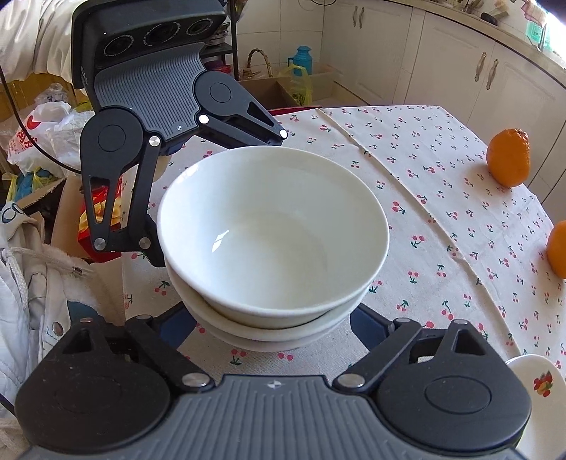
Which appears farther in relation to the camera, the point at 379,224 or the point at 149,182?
the point at 149,182

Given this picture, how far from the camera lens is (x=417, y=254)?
0.704 ft

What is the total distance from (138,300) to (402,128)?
0.403 m

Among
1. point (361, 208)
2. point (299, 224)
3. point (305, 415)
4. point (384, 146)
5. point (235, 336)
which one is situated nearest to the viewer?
point (305, 415)

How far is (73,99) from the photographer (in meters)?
0.839

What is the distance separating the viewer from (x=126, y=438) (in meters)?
0.033

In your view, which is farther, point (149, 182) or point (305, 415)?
point (149, 182)

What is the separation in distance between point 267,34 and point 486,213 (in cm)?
170.7

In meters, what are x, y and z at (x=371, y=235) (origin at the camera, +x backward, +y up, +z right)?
(-0.118, 0.003, 0.046)

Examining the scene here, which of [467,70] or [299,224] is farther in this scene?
[467,70]

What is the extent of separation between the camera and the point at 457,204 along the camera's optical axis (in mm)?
254

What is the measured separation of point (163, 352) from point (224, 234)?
0.085 metres

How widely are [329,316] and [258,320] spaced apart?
0.027 meters

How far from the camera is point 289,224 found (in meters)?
0.153

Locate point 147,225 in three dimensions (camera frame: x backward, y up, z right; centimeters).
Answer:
(-14.1, 1.0, -7.3)

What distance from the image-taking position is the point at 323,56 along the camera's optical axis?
1.518 m

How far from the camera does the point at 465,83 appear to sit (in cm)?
70.7

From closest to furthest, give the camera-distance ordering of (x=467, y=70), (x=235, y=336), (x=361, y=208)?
(x=235, y=336), (x=361, y=208), (x=467, y=70)

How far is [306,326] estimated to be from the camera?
0.091 metres

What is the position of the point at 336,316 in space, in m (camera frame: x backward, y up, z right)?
(-0.093, -0.027, 0.023)

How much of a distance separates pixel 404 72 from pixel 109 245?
1411 millimetres

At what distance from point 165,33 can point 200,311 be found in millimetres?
150

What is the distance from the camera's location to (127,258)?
0.206m
